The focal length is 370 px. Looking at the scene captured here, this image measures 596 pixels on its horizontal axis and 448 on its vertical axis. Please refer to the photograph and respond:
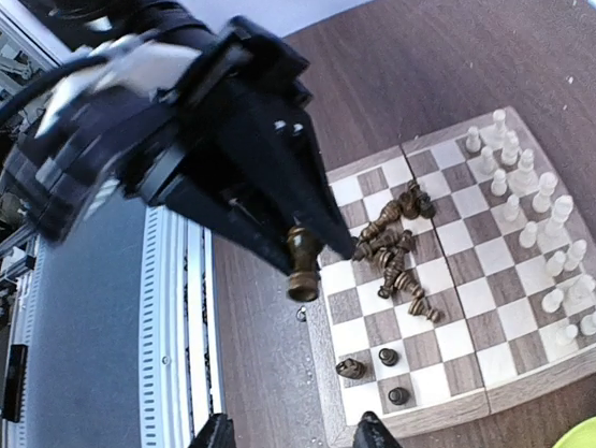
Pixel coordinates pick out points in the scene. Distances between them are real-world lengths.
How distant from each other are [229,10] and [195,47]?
1.939 ft

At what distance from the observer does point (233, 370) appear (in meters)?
0.377

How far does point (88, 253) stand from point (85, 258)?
0.041ft

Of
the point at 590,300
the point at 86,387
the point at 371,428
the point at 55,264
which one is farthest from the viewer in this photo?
the point at 55,264

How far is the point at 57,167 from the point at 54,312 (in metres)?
0.659

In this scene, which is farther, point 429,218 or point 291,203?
point 429,218

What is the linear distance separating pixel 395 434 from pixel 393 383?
45 millimetres

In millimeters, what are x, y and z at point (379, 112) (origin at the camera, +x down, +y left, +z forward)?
(-148, -108, 460)

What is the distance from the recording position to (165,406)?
15.07 inches

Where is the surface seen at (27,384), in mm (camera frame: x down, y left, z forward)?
(301, 512, 511)

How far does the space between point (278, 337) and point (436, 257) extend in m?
0.182

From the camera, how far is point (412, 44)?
49.8 cm

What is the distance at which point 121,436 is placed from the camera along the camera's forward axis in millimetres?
384

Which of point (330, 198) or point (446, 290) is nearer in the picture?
point (330, 198)

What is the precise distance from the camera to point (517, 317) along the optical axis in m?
0.265

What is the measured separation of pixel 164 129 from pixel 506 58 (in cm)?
48.2

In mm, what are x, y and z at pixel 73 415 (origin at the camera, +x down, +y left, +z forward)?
(293, 344, 433)

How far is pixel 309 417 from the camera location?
32.1 cm

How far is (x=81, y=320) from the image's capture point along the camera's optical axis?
0.514 metres

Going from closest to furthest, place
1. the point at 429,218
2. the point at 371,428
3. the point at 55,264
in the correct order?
the point at 371,428
the point at 429,218
the point at 55,264

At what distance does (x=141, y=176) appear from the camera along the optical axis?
0.152m

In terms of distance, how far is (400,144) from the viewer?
425 mm

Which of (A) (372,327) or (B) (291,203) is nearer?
(B) (291,203)
